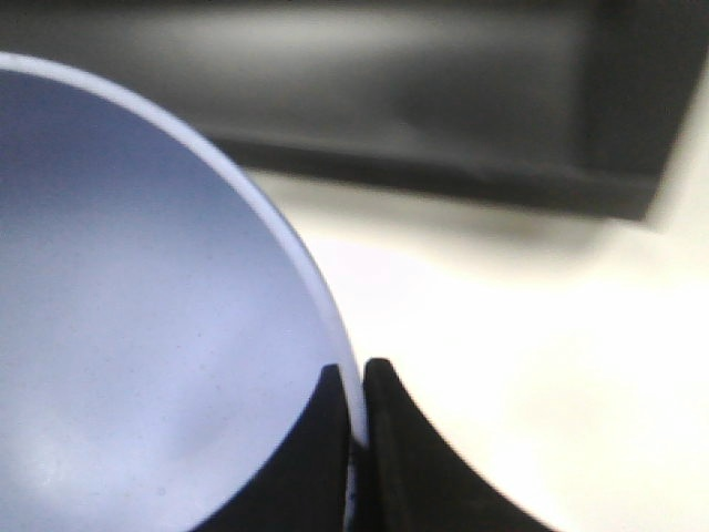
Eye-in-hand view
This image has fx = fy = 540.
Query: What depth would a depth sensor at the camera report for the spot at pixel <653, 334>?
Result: 0.314 metres
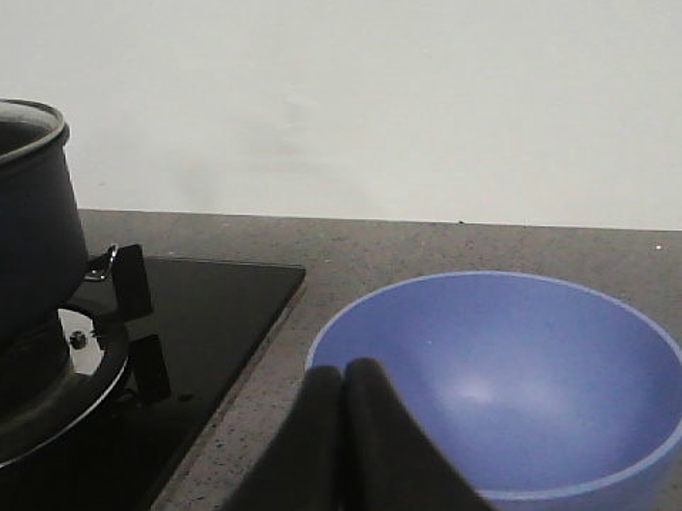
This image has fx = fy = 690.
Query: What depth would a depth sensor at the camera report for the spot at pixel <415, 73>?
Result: 0.528 metres
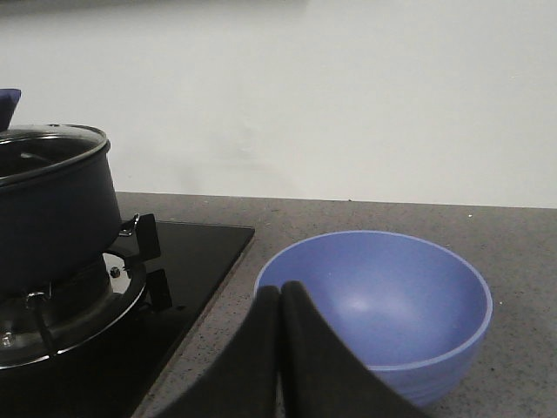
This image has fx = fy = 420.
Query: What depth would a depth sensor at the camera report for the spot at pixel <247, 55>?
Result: 0.530 metres
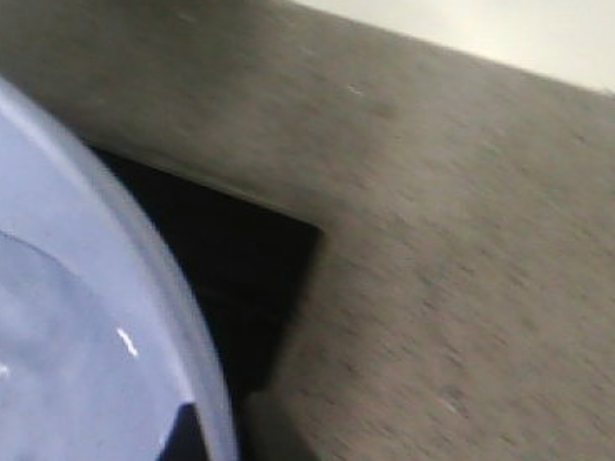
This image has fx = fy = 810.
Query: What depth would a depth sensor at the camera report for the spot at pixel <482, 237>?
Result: 0.375 metres
